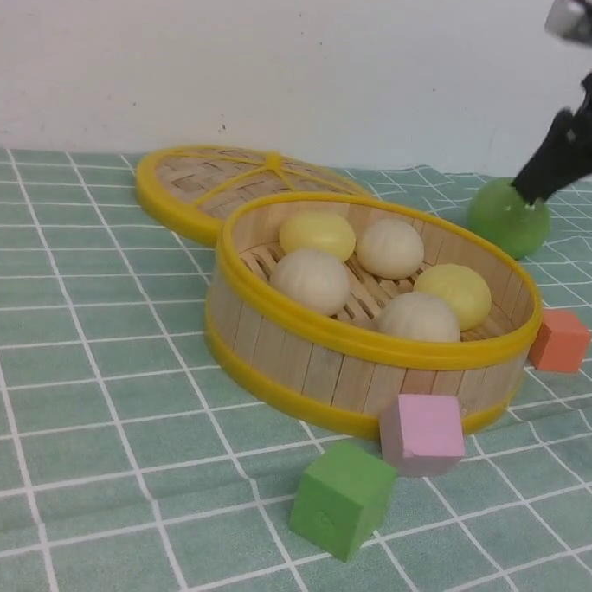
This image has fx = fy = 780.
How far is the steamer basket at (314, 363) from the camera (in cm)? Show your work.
Real span ≈ 19.3 cm
Opposite edges: (216, 268), (523, 369)
Apparent span = sqrt((523 - 216)^2 + (369 - 268)^2) = 323 px
Depth = focal length * real span / apparent span = 780 * 19.3 / 323 = 46.6 cm
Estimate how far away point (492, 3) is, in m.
0.861
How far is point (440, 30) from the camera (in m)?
0.846
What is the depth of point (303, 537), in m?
0.359
